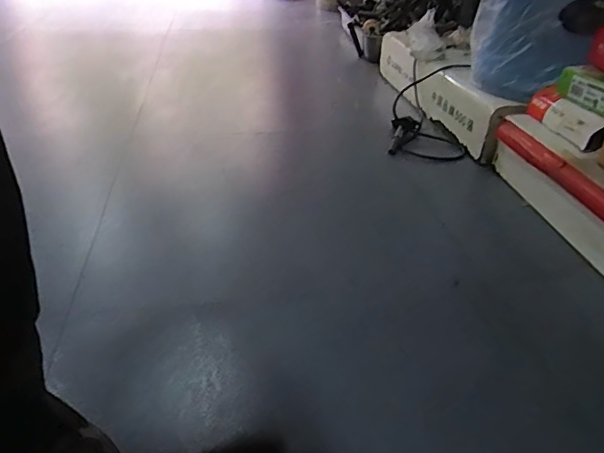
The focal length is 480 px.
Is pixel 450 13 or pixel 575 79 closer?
pixel 575 79

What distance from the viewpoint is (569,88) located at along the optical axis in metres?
1.00

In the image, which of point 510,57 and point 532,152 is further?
point 510,57

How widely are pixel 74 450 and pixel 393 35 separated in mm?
1509

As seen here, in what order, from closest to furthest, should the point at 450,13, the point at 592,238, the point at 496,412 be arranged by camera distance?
1. the point at 496,412
2. the point at 592,238
3. the point at 450,13

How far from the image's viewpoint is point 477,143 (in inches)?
44.59

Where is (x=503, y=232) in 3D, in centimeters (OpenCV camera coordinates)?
(43.1, 1.4, 102.6)

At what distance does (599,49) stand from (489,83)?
0.755ft

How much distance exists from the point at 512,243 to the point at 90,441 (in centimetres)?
84.6

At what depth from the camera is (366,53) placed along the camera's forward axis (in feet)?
5.94

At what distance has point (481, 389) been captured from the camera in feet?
1.91

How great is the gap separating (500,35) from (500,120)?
0.21m

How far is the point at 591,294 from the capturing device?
78.6 cm

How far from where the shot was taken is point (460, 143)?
1192 millimetres

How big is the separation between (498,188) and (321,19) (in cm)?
192.4

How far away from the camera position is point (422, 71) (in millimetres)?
1361

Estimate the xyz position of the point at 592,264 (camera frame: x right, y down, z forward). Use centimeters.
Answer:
(49.4, 6.4, 81.5)

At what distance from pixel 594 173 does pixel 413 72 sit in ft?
2.25

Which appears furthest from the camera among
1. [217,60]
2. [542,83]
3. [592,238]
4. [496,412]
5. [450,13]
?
[217,60]

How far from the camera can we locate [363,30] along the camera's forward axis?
1.81 meters

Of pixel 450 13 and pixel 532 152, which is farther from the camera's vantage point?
pixel 450 13

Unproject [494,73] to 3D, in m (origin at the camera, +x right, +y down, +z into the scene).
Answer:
(0.461, -0.364, 1.147)

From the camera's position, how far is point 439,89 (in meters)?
1.28
